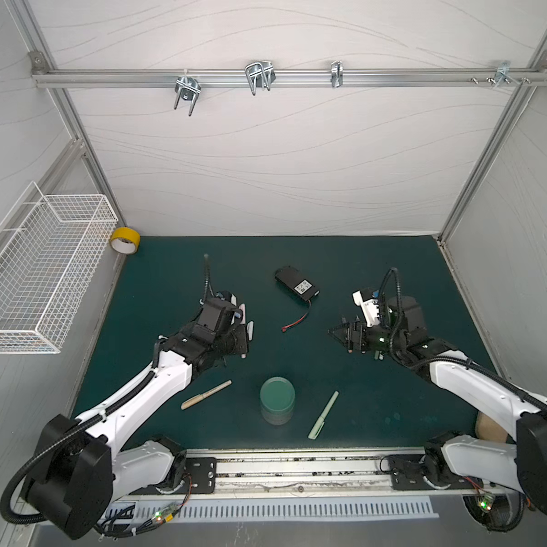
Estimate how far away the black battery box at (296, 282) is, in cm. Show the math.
Real size ≈ 15.9 cm
Edge pixels: (278, 266), (313, 297)
Apparent size = √((313 - 278)² + (297 - 266)²) = 47 px
Focal length ≈ 330 px
Distance from the camera = focal length · real size / apparent size = 330 · 15.9 / 47 = 111.6 cm
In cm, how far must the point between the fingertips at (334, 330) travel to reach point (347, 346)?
8.8
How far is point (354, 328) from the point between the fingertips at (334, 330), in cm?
9.0
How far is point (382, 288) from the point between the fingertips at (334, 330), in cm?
17.3
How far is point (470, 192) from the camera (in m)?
1.099
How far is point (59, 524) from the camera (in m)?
0.400
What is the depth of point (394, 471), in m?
0.755
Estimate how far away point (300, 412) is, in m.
0.836
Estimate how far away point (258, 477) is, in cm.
76.1
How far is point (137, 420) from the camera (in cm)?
47.8
